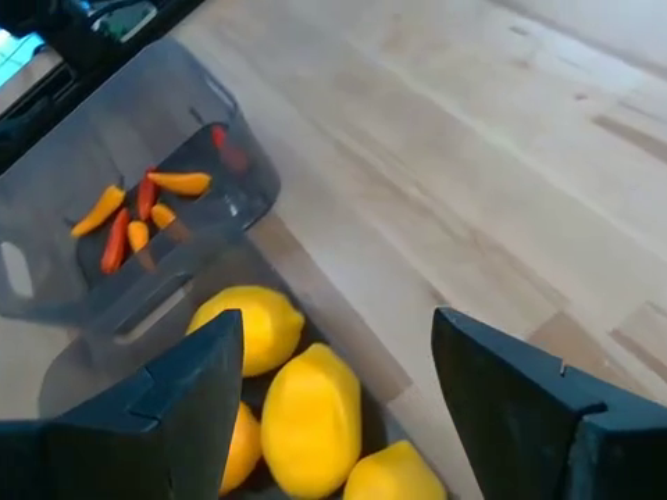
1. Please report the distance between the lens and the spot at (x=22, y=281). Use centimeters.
~29.7 centimeters
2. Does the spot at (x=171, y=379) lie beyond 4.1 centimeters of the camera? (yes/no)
yes
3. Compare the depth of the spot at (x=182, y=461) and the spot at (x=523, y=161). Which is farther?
the spot at (x=523, y=161)
